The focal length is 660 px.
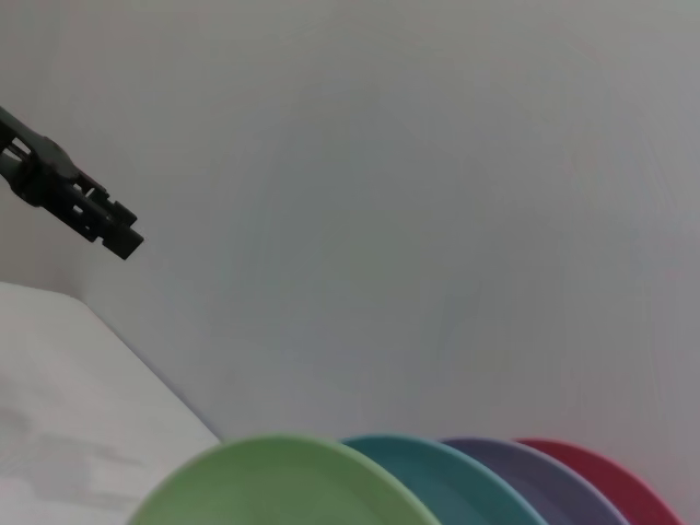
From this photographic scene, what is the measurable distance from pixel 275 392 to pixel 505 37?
395 millimetres

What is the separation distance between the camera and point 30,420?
573 millimetres

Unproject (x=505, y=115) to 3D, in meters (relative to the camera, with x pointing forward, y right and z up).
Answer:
(0.538, 0.120, 0.120)

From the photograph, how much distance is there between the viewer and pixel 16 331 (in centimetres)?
71.5

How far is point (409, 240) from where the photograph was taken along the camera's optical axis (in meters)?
0.588

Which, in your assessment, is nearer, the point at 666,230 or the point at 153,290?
the point at 666,230

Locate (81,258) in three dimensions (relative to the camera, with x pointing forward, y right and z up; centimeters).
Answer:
(91.7, -37.9, 0.7)

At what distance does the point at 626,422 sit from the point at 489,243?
167 millimetres

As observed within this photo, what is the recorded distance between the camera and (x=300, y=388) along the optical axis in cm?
65.0

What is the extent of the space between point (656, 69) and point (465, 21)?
6.62 inches

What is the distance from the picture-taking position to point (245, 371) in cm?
69.9

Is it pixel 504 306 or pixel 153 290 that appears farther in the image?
pixel 153 290

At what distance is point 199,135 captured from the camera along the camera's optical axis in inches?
30.60

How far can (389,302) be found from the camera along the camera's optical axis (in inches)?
23.41

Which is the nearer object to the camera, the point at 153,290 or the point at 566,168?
the point at 566,168

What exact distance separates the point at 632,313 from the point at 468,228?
14.5cm

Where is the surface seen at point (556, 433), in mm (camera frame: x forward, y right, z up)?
(486, 145, -124)

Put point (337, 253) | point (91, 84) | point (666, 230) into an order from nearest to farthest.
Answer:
1. point (666, 230)
2. point (337, 253)
3. point (91, 84)

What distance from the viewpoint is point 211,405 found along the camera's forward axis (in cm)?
72.4

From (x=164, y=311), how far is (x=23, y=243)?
1.218 feet

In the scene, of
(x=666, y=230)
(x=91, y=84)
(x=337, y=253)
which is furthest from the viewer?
(x=91, y=84)

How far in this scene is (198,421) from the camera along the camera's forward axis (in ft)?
2.345

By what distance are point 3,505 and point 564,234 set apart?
445 mm
